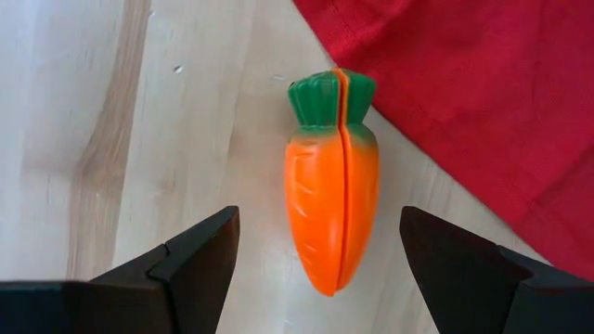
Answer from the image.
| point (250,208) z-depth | 14.7 centimetres |
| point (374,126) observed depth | 14.4 centimetres |
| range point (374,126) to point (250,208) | 7.2 centimetres |
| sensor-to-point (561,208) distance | 15.3 centimetres |
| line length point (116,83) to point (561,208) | 22.6 centimetres |
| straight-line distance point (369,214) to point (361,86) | 4.8 centimetres |
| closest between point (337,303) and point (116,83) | point (116,83) |
